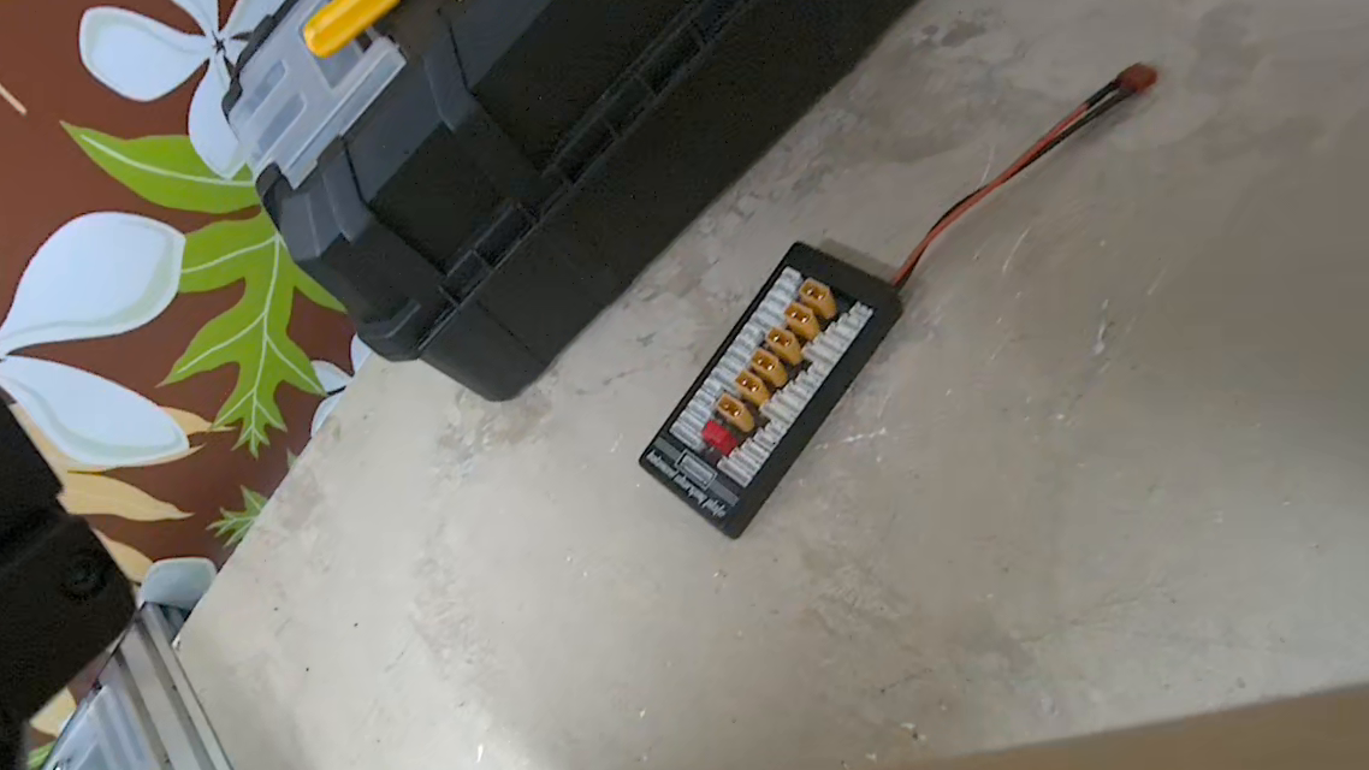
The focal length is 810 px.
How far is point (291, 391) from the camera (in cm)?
65.6
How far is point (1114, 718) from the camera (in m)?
0.317
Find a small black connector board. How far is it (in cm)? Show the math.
Pixel: (787, 362)
Endpoints: (686, 500), (855, 267)
Span in pixels = √((855 − 686)² + (500 − 267)²) = 288 px
Physical span ≈ 14.1 cm
Depth = focal length × physical span ÷ span in pixels = 810 × 14.1 ÷ 288 = 39.7 cm
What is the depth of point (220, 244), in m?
0.564
